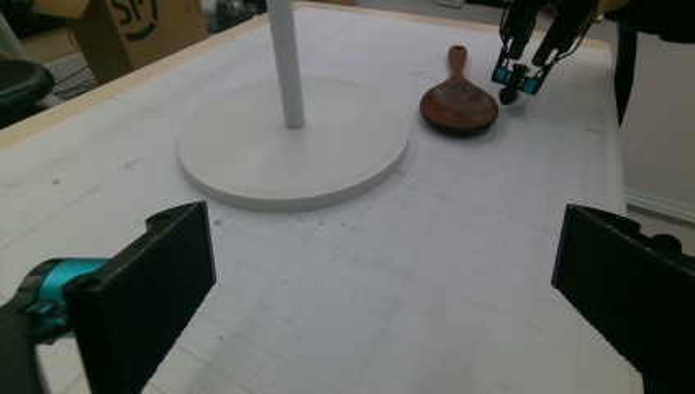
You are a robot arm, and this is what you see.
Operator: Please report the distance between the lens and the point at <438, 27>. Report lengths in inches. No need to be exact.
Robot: 22 in
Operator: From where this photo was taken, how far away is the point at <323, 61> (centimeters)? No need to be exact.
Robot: 47 cm
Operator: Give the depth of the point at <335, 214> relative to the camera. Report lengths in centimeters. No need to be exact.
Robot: 25 cm
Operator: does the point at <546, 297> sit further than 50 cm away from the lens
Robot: nope
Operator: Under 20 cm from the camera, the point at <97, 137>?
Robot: nope
